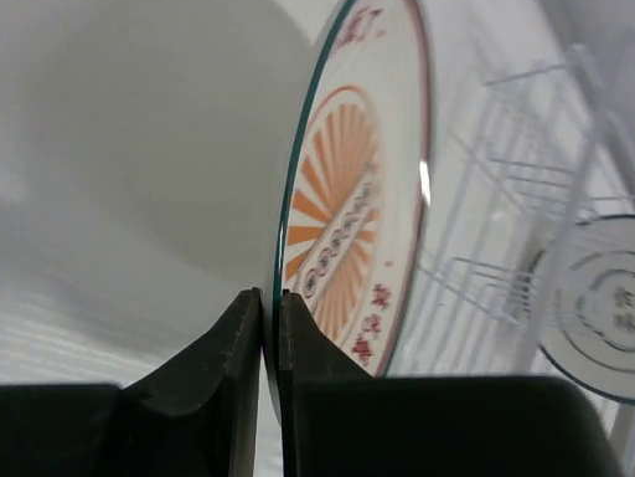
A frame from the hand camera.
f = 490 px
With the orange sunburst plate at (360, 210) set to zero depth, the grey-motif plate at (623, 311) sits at 25.8 centimetres.
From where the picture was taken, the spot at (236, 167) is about 26.1 centimetres away.
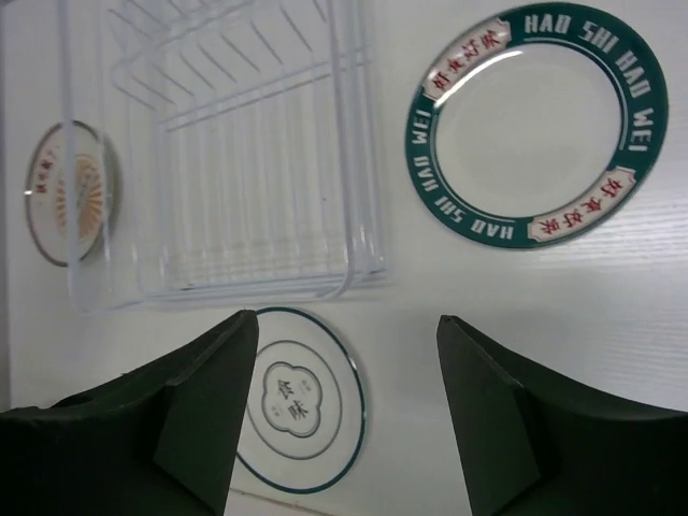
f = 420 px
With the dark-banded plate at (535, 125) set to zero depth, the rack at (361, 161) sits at 6.8 centimetres.
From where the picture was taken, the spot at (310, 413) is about 40.8 centimetres away.
